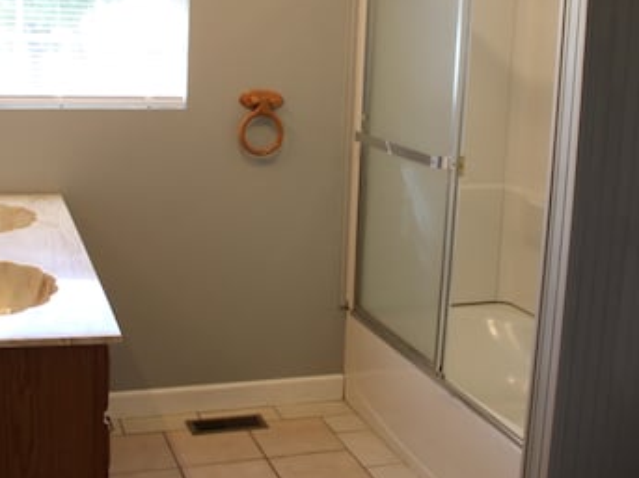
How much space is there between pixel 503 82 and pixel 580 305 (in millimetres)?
1538

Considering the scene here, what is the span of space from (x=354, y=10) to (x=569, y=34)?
173cm

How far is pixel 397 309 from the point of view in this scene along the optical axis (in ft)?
12.8

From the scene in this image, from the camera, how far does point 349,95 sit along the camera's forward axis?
4090mm

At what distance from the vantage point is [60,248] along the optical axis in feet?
10.00

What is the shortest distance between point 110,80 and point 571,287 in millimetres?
2065

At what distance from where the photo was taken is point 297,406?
4275mm

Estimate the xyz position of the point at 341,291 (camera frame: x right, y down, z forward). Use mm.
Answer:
(93, 216, 4276)

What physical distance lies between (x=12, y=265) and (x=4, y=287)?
7cm

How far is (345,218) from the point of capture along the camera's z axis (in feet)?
13.8

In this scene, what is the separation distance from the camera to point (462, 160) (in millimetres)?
3504

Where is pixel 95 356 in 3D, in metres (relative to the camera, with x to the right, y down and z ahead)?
(-0.50, 0.26, 2.30)

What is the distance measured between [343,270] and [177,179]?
2.63 feet

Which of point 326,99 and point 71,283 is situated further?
point 326,99

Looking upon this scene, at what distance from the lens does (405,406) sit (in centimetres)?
378

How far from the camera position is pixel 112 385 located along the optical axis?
401 centimetres

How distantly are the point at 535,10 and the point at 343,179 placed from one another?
101 centimetres

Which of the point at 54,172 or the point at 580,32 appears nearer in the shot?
the point at 580,32

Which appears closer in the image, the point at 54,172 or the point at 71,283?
the point at 71,283

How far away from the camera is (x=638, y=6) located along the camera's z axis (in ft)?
7.81

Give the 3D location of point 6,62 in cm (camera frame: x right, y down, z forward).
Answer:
(-113, -64, 370)
